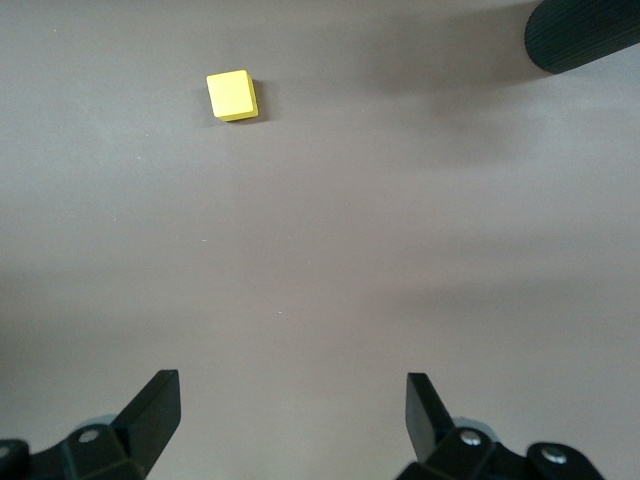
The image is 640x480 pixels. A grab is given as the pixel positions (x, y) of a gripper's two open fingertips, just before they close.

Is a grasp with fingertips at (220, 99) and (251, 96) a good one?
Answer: No

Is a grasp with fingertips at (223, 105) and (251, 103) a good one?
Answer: No

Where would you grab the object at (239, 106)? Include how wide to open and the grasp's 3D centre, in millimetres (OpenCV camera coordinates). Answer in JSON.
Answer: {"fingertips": [[209, 102], [262, 94]], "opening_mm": 69, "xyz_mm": [-110, -183, 491]}

